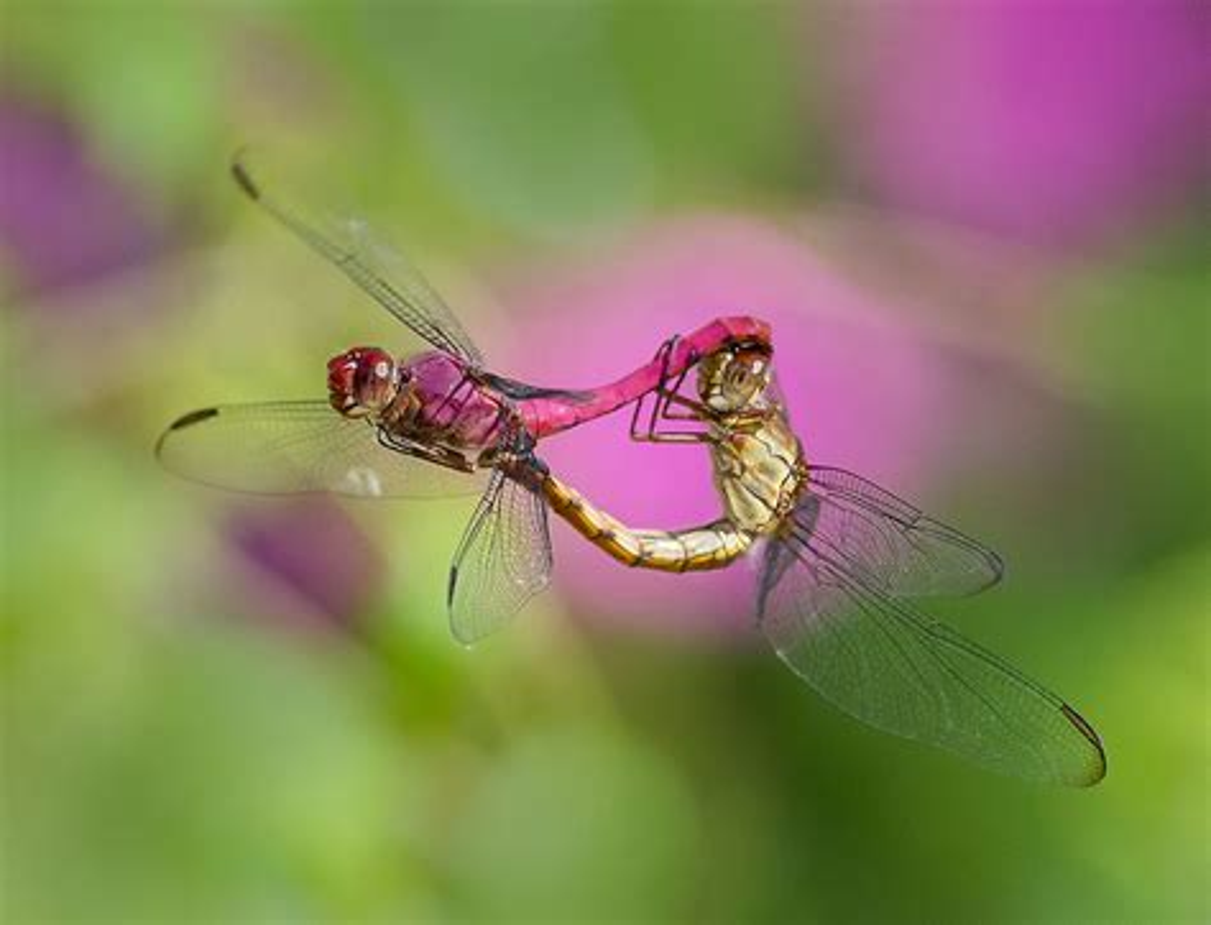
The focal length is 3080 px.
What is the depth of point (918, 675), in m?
0.28
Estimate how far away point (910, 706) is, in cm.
27.9
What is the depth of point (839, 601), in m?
0.29
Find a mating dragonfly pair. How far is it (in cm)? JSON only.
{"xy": [757, 484], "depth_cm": 27.4}
